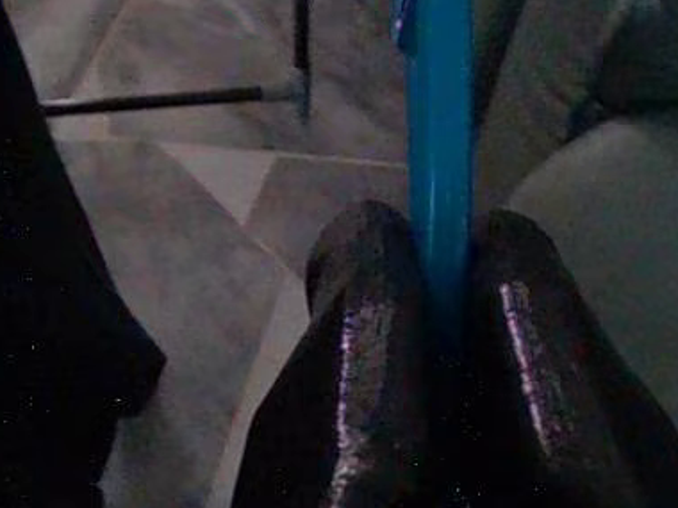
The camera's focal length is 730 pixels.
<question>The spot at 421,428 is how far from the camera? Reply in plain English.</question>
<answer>Approximately 62 millimetres.</answer>
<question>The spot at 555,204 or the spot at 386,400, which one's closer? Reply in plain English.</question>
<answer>I'd say the spot at 386,400.</answer>
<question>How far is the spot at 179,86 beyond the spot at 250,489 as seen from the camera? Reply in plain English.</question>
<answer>Depth difference is 788 millimetres.</answer>
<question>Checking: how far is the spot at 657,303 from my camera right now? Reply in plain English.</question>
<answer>It's about 329 millimetres away.</answer>
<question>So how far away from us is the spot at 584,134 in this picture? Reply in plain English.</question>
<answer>411 millimetres from the camera.</answer>
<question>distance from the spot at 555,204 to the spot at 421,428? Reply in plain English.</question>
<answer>Around 355 millimetres.</answer>
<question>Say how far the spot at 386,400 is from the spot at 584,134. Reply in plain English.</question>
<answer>It's about 385 millimetres.</answer>
